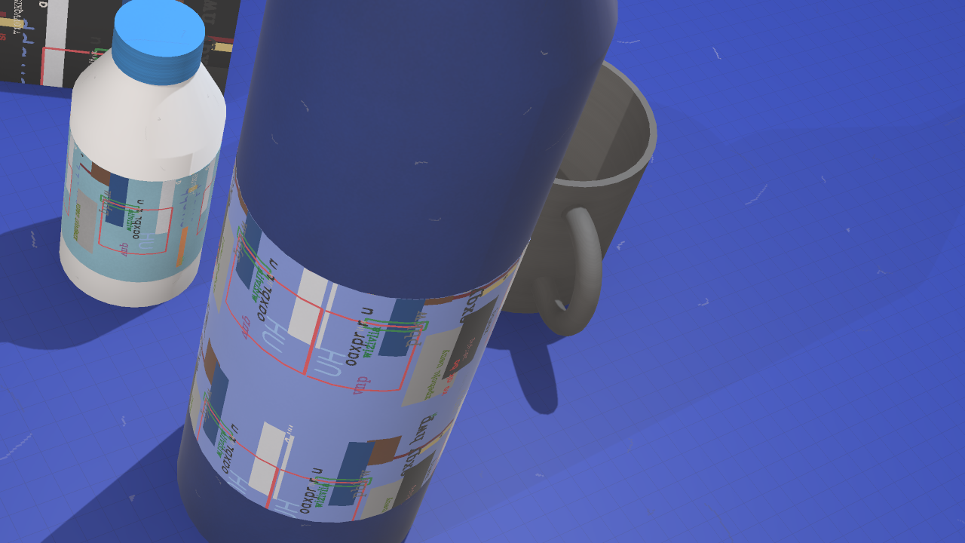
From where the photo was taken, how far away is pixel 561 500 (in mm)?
587

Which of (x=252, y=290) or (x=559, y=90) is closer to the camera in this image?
(x=559, y=90)

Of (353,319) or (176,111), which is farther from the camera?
(176,111)

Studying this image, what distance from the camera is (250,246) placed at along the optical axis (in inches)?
17.19

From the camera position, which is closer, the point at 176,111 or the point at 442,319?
the point at 442,319

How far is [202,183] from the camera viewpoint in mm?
562

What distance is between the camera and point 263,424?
1.566ft

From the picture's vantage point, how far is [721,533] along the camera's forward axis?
59.6 centimetres

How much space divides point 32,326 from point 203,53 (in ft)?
0.47

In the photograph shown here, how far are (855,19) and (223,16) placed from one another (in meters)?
0.37

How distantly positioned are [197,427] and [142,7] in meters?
0.14

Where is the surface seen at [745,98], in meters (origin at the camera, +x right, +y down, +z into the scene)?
(0.129, -0.085, 0.771)

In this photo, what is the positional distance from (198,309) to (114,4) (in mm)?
130

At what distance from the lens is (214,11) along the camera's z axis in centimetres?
63.7

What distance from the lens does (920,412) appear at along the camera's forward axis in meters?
0.66

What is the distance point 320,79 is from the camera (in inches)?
14.95

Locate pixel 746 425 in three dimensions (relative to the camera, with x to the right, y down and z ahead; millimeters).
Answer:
(107, 62, 634)

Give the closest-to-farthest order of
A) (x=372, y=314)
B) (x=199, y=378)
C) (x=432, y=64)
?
(x=432, y=64) → (x=372, y=314) → (x=199, y=378)

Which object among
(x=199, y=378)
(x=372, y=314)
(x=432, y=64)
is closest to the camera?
(x=432, y=64)

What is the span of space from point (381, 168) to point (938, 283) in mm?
405

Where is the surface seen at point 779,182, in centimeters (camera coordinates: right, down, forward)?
(13.9, -4.2, 73.6)

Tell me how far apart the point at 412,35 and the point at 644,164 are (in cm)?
25.5

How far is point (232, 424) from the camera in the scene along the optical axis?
19.22 inches
